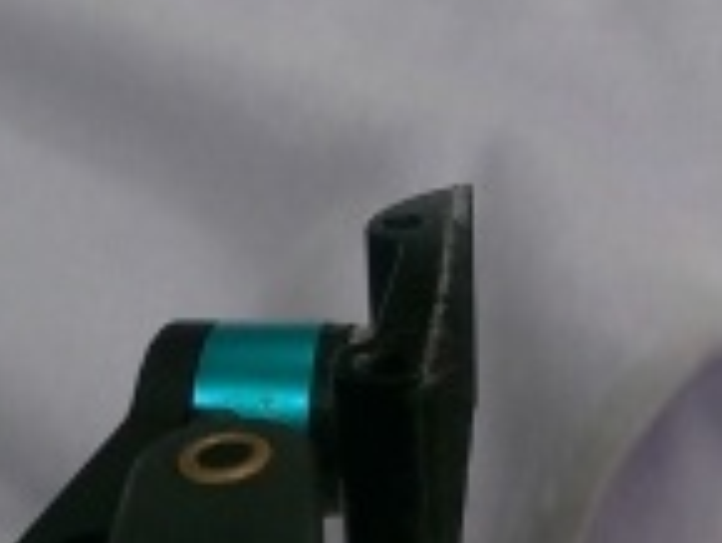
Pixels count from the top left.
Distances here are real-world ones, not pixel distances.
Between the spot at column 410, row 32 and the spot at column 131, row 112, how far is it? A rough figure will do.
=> 0.06 m
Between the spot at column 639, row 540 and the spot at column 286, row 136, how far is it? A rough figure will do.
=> 0.09 m
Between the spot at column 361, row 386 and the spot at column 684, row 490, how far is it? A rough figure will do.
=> 0.08 m
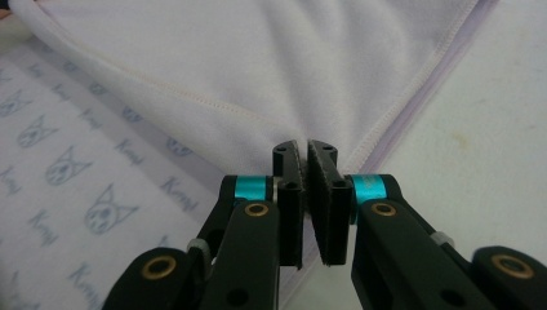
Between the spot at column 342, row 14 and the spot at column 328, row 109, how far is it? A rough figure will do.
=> 0.08 m
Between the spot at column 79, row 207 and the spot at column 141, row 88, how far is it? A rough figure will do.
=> 0.08 m
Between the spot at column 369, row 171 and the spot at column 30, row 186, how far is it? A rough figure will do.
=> 0.21 m
